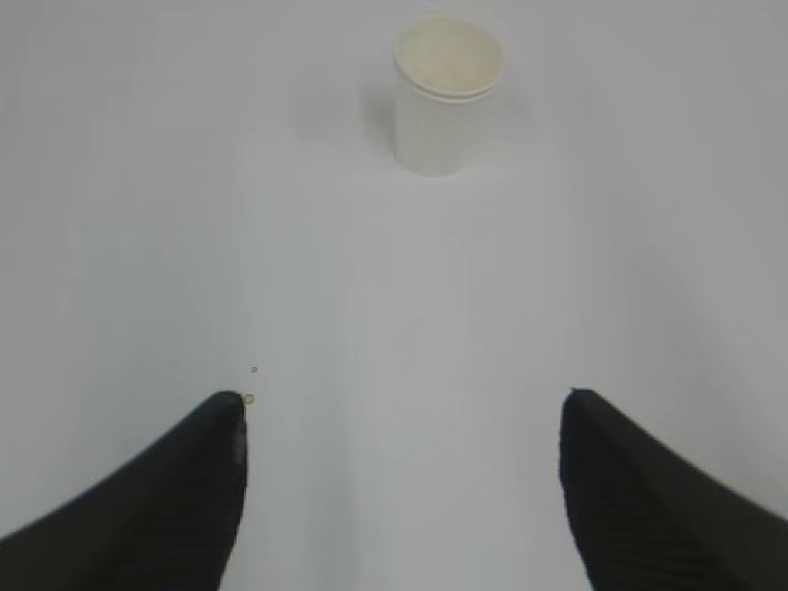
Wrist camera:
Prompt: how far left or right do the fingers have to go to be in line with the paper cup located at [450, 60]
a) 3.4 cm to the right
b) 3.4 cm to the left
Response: a

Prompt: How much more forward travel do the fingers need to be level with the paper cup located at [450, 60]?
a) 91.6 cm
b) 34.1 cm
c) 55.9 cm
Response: b

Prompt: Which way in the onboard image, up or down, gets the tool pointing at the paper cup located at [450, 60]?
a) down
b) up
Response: b

